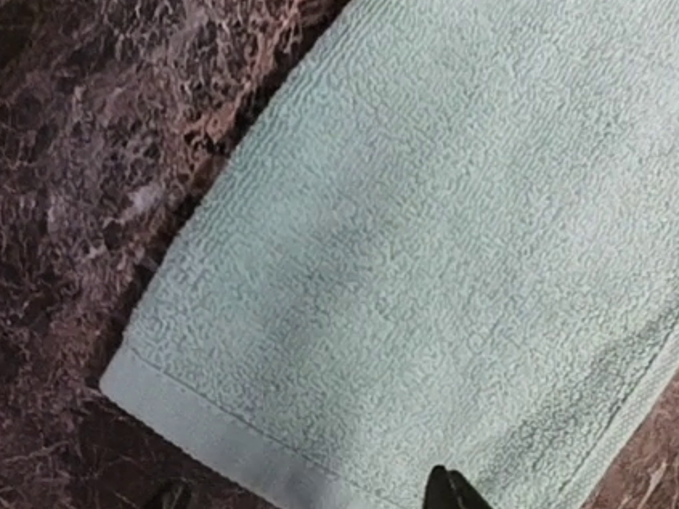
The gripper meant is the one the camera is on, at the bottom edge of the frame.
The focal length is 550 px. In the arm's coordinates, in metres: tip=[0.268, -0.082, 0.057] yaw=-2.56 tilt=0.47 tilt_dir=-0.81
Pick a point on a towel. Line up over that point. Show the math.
Towel: at (459, 256)
Spot straight below the gripper: (327, 427)
Gap right in the picture: about 0.034 m
Gap up in the picture: about 0.044 m
Picture right, in the arm's axes = (cos(yaw), sin(yaw)) = (cos(-2.56), sin(-2.56)) = (-0.836, -0.549)
Picture up, in the arm's axes = (-sin(yaw), cos(yaw)) = (0.549, -0.836)
Move = gap right * picture right + gap up * picture up = 0.034 * (-0.836, -0.549) + 0.044 * (0.549, -0.836) = (-0.004, -0.055) m
Goal = tip + move = (0.268, -0.082) + (-0.004, -0.055) = (0.264, -0.137) m
Length of the move = sqrt((-0.004)^2 + (-0.055)^2) = 0.055 m
Lined up to begin with (within 0.02 m)? 0.055 >= 0.02, so no
